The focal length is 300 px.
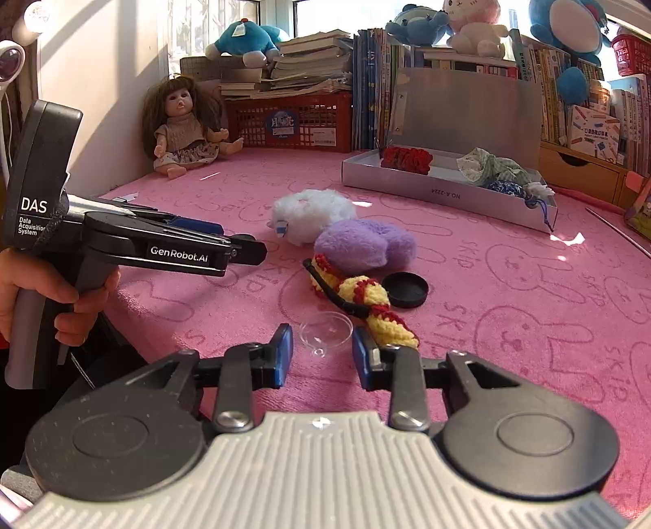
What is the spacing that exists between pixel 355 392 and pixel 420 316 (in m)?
0.073

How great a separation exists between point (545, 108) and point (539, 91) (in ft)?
0.260

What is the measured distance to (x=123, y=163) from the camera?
0.542m

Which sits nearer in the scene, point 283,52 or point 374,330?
point 374,330

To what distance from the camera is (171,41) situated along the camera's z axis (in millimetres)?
556

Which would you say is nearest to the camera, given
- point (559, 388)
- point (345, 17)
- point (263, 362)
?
point (263, 362)

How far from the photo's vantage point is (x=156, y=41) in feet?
1.628

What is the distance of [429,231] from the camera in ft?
0.967

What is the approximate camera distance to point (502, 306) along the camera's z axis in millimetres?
191

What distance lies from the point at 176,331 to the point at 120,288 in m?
0.093

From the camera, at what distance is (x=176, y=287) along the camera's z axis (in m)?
0.225

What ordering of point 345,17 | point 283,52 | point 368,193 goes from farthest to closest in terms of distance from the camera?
1. point 345,17
2. point 283,52
3. point 368,193

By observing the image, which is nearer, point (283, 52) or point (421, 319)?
point (421, 319)

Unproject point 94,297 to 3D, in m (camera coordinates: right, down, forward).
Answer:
(-0.149, 0.025, 0.156)

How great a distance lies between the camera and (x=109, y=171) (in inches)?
20.32

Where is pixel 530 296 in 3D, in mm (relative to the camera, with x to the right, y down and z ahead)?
(165, 30, 198)

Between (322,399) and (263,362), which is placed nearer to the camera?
(263,362)

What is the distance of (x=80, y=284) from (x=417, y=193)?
36.6 cm

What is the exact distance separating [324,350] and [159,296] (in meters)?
0.141

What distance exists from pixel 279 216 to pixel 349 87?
481mm

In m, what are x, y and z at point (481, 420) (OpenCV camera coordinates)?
(0.034, 0.034, 0.051)

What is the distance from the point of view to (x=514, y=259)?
0.245 meters

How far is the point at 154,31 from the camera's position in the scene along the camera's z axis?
47.9 centimetres
